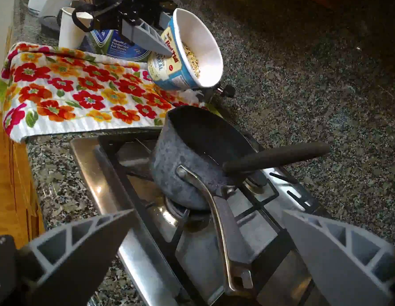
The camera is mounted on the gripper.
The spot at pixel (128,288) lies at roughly 22.7 centimetres from the camera.
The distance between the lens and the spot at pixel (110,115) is 44.0 centimetres.
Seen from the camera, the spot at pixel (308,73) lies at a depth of 59.3 centimetres.
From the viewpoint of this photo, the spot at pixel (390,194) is 47.0 centimetres away.
